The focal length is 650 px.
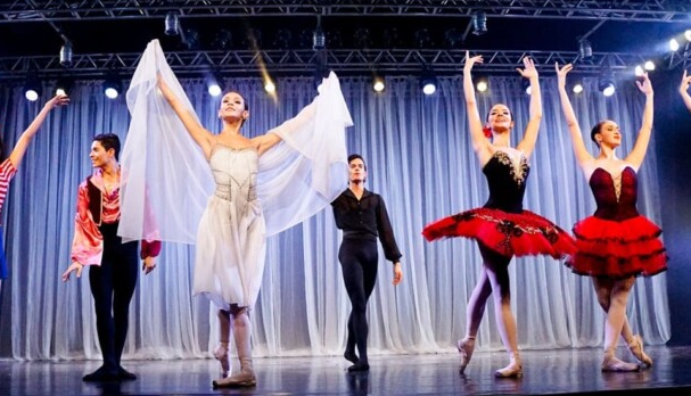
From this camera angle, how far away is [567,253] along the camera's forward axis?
4.03m

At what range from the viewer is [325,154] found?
153 inches

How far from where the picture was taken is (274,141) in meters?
3.85

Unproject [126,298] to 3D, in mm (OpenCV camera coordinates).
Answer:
(-1567, 722, 4651)

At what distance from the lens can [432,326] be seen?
8764 millimetres

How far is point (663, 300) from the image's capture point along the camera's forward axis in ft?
29.9

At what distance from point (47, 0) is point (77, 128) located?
2.11 m

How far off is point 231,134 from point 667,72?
776cm

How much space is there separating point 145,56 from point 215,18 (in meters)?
4.50

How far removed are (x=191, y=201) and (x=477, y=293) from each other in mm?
1877

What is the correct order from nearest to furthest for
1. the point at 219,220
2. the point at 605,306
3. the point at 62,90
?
the point at 219,220, the point at 605,306, the point at 62,90

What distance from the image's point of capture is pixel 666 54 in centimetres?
884

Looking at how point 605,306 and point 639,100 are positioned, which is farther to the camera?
point 639,100

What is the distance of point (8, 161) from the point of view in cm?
432

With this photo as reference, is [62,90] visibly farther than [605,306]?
Yes

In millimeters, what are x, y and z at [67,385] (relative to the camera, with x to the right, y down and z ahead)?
(-1764, 1189, 4115)

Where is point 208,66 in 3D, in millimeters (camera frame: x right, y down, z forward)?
(-1762, -1695, 8398)

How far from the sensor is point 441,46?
872 centimetres

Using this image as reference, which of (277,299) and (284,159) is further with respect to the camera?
(277,299)

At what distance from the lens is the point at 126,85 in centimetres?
917

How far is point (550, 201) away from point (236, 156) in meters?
6.71

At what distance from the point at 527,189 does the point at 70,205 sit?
6.38 meters

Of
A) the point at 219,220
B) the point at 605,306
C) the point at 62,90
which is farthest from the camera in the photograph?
the point at 62,90
